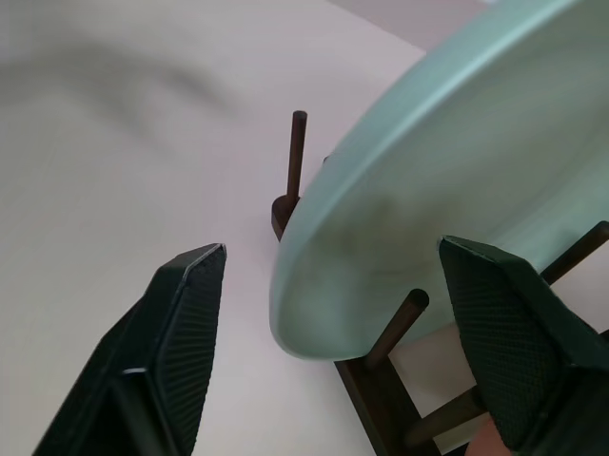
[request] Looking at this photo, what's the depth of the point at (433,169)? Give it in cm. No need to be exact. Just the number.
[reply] 11
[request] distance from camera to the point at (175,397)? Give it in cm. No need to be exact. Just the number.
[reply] 6
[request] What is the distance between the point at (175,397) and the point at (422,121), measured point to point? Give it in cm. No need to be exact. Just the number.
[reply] 7
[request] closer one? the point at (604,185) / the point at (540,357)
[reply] point at (540,357)
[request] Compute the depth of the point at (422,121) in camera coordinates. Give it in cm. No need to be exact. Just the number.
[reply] 7
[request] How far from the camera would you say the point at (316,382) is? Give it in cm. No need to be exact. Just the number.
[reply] 21
